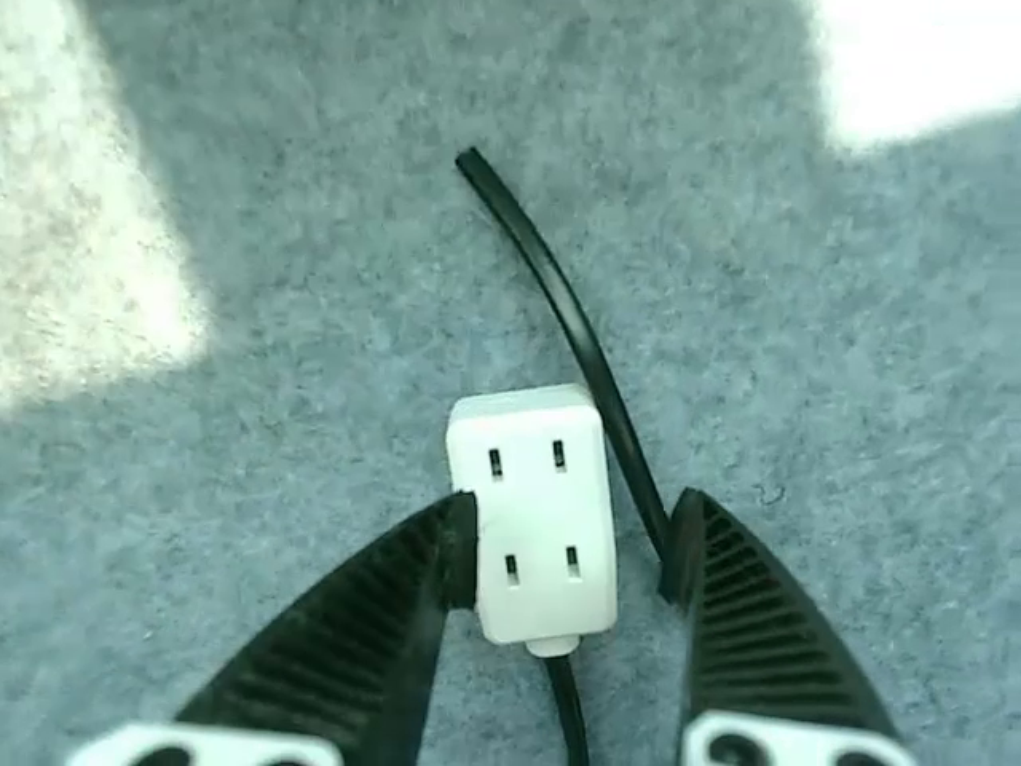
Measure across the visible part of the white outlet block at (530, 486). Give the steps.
True size ≈ 5.7 cm
Opposite edges: (518, 391), (554, 655)
Size in pixels = √((554 - 518)² + (655 - 391)²) = 266 px
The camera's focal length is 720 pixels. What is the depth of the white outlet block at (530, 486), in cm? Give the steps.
Distance from the camera = focal length · true size / size in pixels = 720 · 5.7 / 266 = 15.4 cm
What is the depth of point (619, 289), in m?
0.159
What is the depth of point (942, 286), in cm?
16.3
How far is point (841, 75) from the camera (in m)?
0.155
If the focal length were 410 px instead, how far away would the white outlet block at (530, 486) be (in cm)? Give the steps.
Distance from the camera = focal length · true size / size in pixels = 410 · 5.7 / 266 = 8.8 cm
